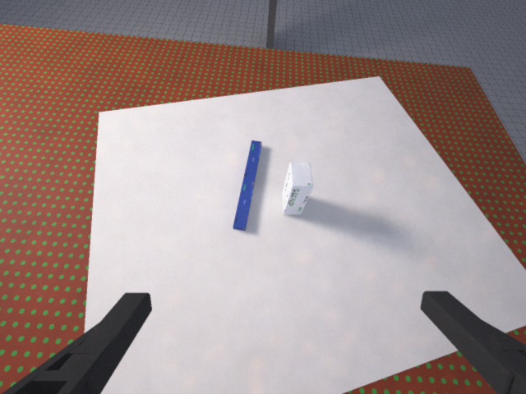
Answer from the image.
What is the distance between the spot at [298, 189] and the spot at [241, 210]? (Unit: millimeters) 82 mm
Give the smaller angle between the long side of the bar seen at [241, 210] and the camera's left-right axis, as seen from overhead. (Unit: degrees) 82 degrees
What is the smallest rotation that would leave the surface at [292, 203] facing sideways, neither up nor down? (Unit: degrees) 0 degrees
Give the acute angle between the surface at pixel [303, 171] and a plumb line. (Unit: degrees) 90 degrees
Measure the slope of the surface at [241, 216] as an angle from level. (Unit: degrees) 0 degrees
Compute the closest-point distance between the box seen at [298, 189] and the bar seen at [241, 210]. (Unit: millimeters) 39 mm
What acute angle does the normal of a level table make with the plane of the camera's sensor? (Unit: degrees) 61 degrees
